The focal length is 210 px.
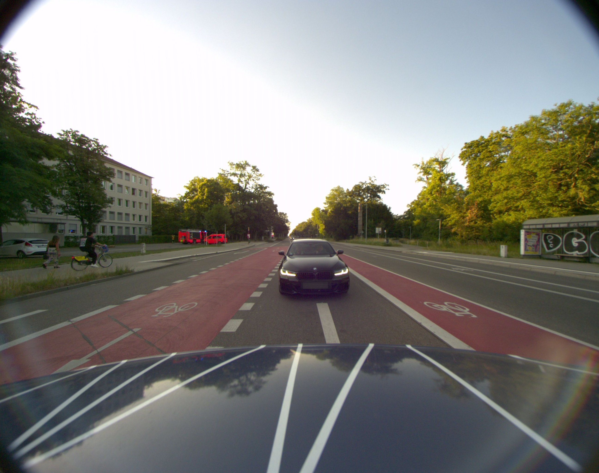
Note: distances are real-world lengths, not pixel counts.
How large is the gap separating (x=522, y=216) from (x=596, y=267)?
45.1ft

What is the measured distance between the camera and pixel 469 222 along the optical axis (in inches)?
1176

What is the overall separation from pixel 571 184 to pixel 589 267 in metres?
17.4

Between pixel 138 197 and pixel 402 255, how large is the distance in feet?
201

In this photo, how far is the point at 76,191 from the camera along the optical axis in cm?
2486

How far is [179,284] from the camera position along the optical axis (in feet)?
25.4

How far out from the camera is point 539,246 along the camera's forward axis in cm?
1572

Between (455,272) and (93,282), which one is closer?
(93,282)

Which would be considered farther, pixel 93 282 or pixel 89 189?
pixel 89 189

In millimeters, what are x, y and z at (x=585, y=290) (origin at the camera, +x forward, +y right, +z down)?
(7185, 9718, 1753)

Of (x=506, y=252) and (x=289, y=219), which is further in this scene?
(x=289, y=219)

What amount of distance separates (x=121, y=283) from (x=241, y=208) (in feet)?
146

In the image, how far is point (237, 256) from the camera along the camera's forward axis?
1780 cm

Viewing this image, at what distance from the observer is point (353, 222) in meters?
66.5

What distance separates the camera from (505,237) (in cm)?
2470

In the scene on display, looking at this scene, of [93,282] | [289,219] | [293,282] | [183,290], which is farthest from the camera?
[289,219]

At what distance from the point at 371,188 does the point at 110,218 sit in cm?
6799

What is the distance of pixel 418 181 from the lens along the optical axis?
5719 centimetres

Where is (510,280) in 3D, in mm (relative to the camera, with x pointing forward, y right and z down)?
(8455, 8441, 1682)

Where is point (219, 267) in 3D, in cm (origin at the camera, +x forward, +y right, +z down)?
(1219, -471, 164)

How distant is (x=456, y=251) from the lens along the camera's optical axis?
22.1 metres

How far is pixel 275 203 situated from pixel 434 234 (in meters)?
38.8

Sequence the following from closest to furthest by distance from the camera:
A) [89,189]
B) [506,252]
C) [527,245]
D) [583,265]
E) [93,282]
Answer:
1. [93,282]
2. [583,265]
3. [527,245]
4. [506,252]
5. [89,189]
